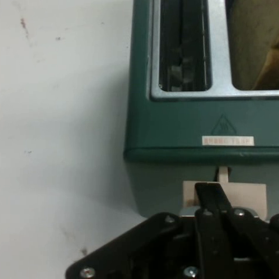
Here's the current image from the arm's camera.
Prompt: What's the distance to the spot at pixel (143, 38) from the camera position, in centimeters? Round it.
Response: About 26 centimeters.

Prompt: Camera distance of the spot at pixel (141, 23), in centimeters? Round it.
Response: About 26 centimeters.

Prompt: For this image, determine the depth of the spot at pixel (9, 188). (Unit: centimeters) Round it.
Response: About 38 centimeters.

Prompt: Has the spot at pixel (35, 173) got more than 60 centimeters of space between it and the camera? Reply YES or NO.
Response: NO.

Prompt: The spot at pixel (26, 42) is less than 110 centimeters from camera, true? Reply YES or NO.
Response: YES.

